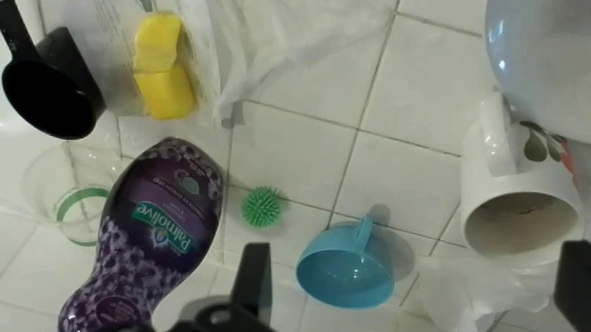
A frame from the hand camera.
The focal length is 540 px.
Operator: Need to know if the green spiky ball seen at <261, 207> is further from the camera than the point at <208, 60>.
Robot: yes
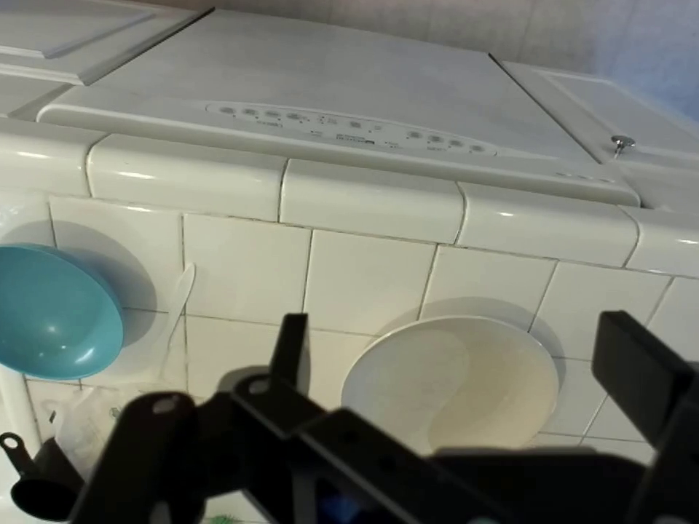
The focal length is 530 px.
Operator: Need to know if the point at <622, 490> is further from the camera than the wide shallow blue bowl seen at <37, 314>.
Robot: no
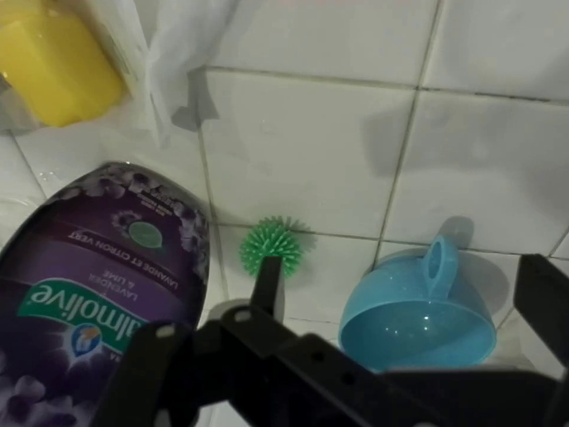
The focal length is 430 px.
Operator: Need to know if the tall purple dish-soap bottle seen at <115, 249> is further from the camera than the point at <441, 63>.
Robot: yes
